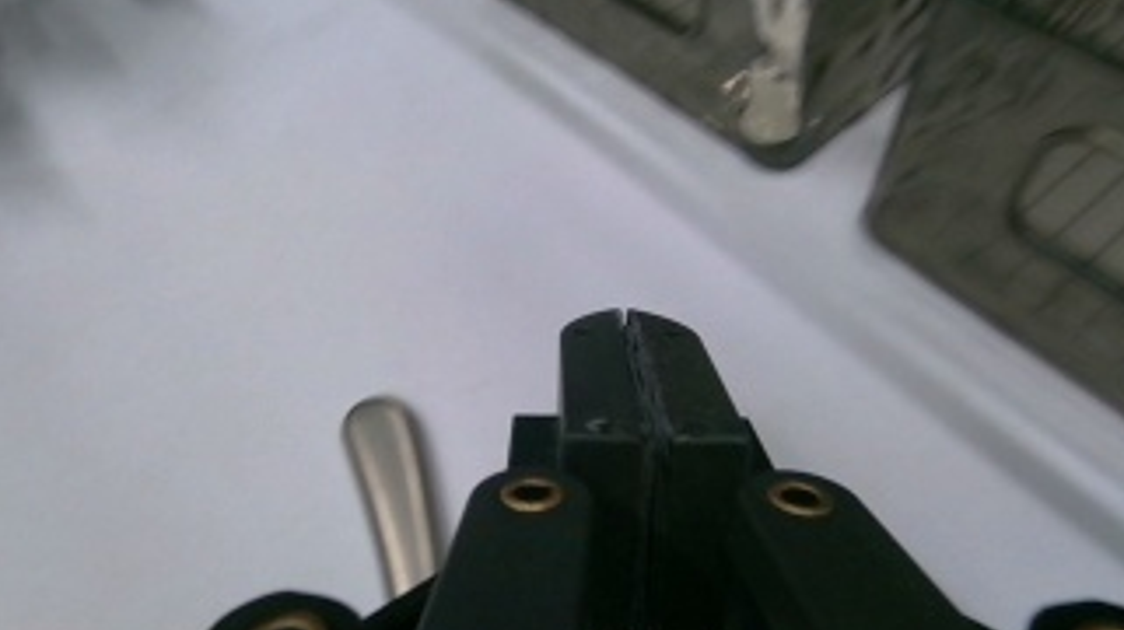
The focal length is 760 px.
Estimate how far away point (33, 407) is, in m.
0.21
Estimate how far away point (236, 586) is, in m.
0.18
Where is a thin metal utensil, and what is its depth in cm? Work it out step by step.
Location: (383, 442)
Edges: (370, 500), (423, 484)
Apparent size = √((423 − 370)² + (500 − 484)²) = 55 px
True size ≈ 1.4 cm
Distance from the camera = focal length × true size / apparent size = 760 × 1.4 / 55 = 19.3 cm
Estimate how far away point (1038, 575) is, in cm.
15.6
